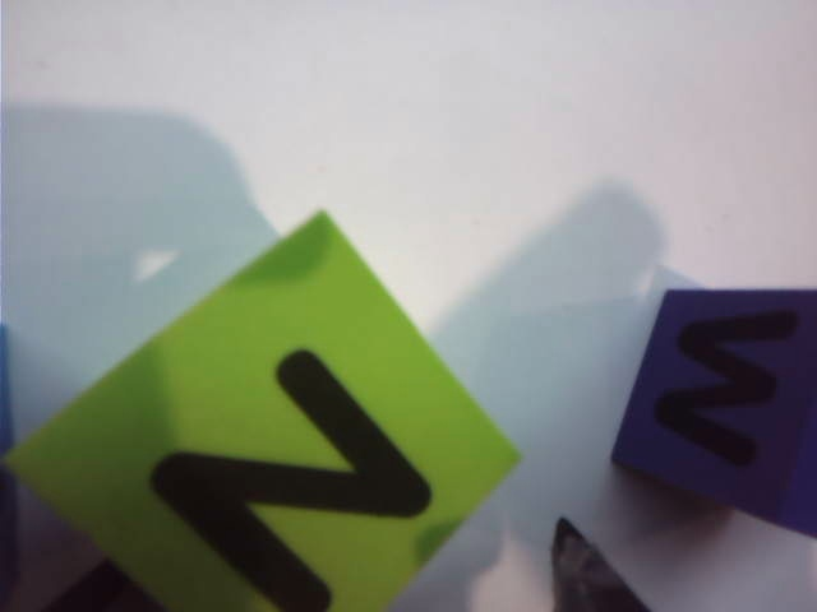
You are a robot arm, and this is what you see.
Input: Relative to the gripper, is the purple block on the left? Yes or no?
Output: no
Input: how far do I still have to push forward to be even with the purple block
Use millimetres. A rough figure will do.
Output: about 39mm
